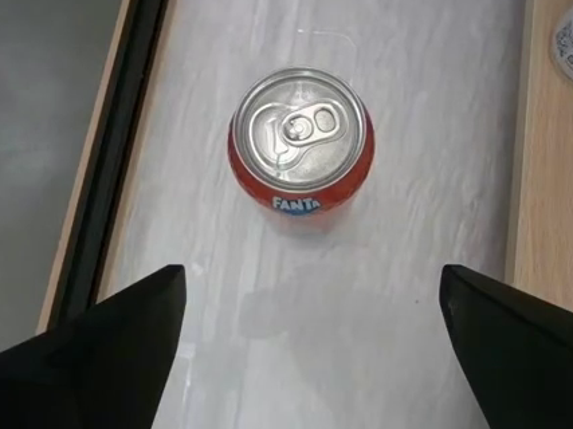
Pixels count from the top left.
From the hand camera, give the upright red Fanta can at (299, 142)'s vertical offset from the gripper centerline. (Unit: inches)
0.8 inches up relative to the gripper axis.
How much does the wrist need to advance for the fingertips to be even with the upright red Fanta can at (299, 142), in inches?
I'd say 3.0 inches.
